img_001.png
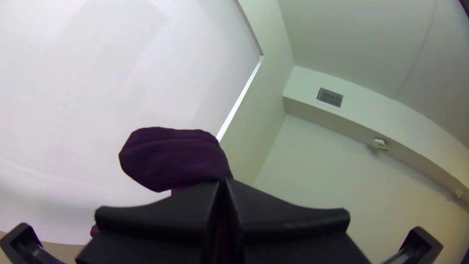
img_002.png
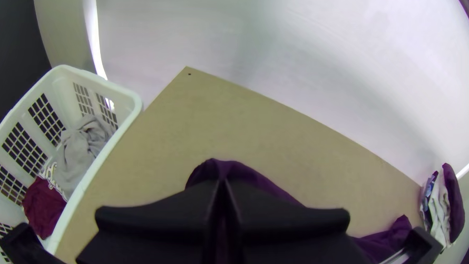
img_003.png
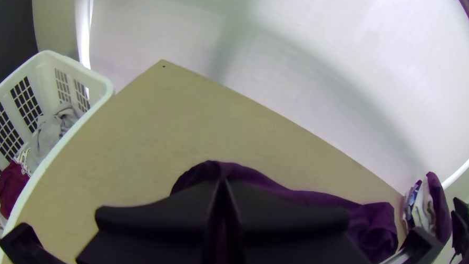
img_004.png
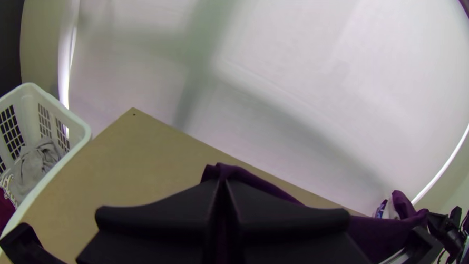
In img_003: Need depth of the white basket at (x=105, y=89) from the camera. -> 302 mm
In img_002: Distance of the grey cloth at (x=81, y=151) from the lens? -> 341 mm
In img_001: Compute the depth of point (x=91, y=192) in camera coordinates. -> 495 mm
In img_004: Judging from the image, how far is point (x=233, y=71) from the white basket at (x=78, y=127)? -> 425 mm
